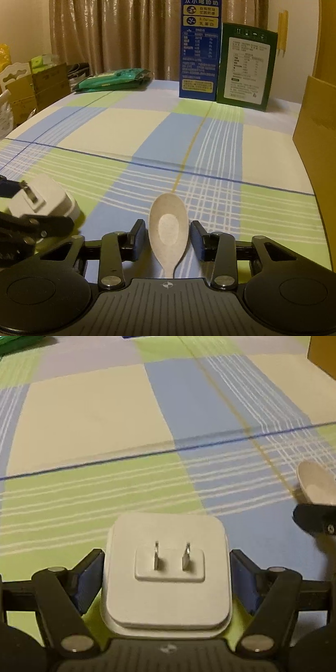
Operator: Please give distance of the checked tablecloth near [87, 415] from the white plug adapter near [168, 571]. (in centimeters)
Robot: 21
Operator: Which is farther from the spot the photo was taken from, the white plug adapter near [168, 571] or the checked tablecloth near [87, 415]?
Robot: checked tablecloth
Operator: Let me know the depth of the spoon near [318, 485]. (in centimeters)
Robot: 21
